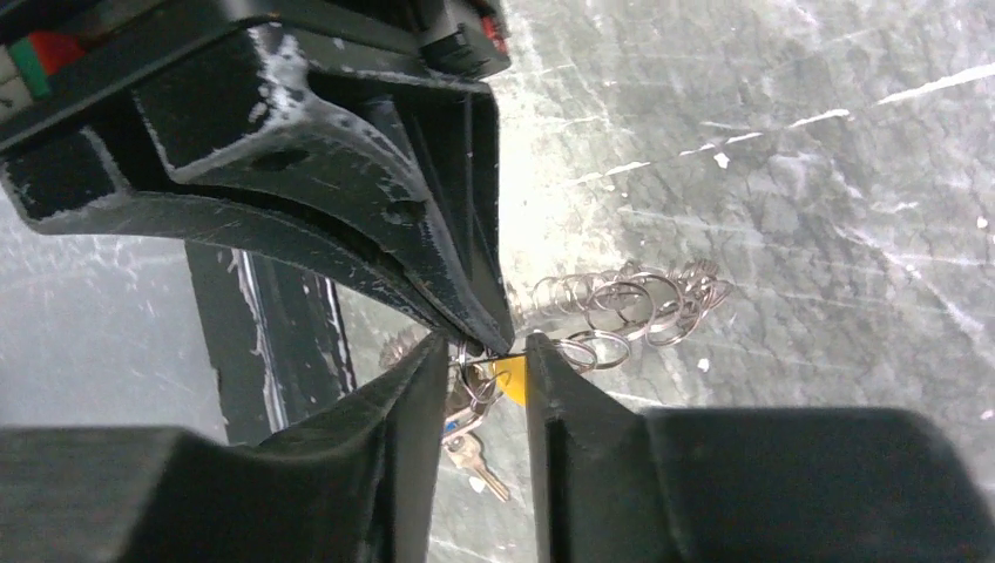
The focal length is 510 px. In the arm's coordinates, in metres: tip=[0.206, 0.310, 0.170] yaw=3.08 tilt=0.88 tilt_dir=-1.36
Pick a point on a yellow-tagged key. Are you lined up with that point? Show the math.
Yellow-tagged key: at (509, 370)
Going straight down, the gripper lands at: (489, 342)
Gap right in the picture ≈ 0.003 m
Gap up in the picture ≈ -0.011 m
Picture right, in the arm's axes = (cos(yaw), sin(yaw)) = (cos(3.08), sin(3.08)) = (-0.998, 0.062)
Picture up, in the arm's axes = (-sin(yaw), cos(yaw)) = (-0.062, -0.998)
Move = gap right × picture right + gap up × picture up = 0.003 × (-0.998, 0.062) + (-0.011) × (-0.062, -0.998) = (-0.002, 0.011) m
Goal = tip + move = (0.206, 0.310) + (-0.002, 0.011) = (0.204, 0.321) m
Distance to move = √((-0.002)² + 0.011²) = 0.011 m
Lined up (within 0.02 m)? 0.011 < 0.02, so yes
